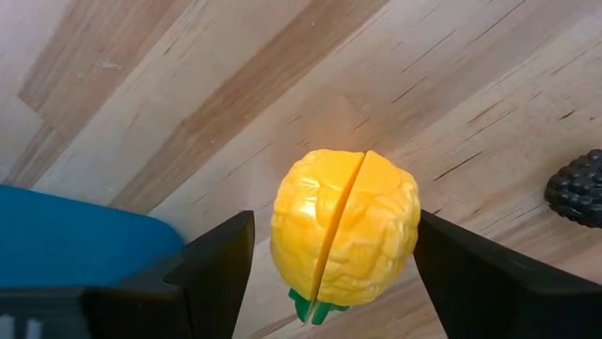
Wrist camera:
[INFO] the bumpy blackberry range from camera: 10.3 centimeters
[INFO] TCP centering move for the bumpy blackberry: 8.0 centimeters to the right and 1.4 centimeters up
